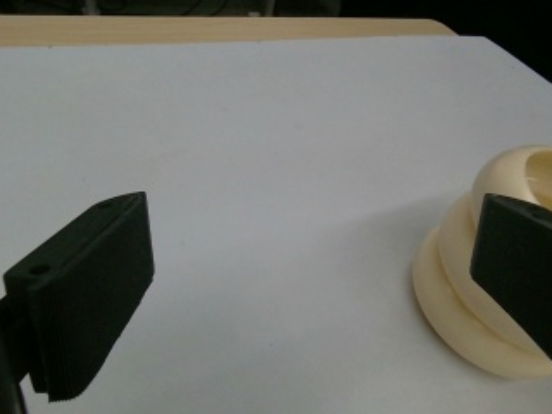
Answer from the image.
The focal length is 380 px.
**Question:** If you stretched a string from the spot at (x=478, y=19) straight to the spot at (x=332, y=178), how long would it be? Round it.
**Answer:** 102 centimetres

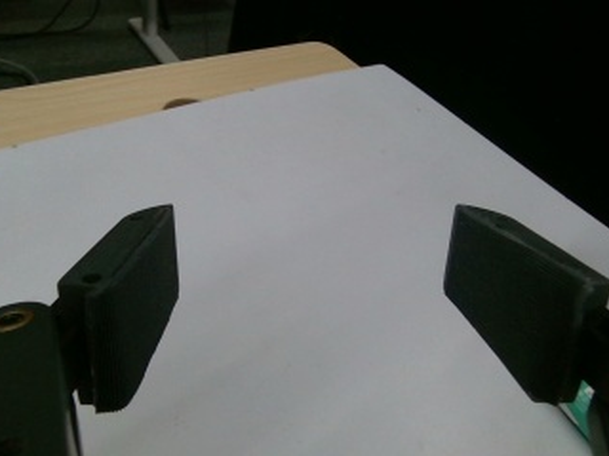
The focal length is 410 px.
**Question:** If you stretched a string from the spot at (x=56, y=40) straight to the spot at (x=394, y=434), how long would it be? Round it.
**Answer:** 176 centimetres

